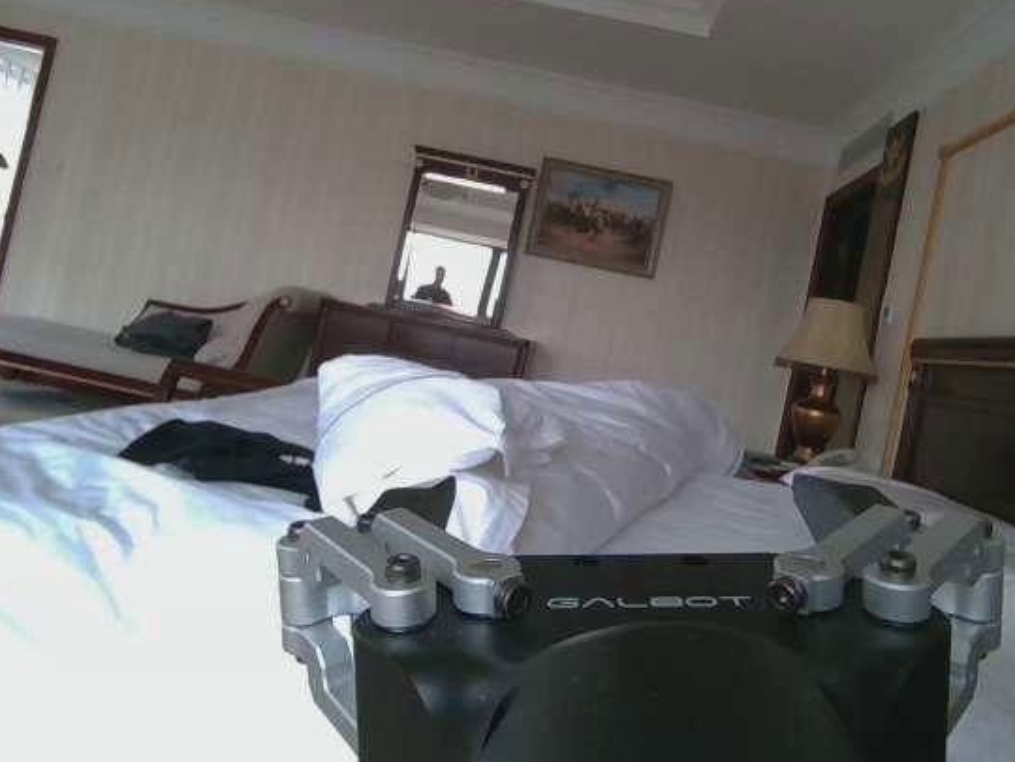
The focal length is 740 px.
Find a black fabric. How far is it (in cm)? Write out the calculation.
Location: (166, 333)
Endpoints: (124, 327), (208, 339)
Apparent size = √((208 − 124)² + (339 − 327)²) = 85 px
True size ≈ 43.8 cm
Distance = focal length × true size ÷ apparent size = 740 × 43.8 ÷ 85 = 381.3 cm
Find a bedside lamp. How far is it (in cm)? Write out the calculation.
Location: (827, 347)
Endpoints: (813, 298), (836, 425)
Apparent size = √((836 − 813)² + (425 − 298)²) = 129 px
True size ≈ 55.3 cm
Distance = focal length × true size ÷ apparent size = 740 × 55.3 ÷ 129 = 317.2 cm
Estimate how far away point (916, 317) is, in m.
2.93
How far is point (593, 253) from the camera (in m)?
4.51
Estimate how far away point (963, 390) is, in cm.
237.8
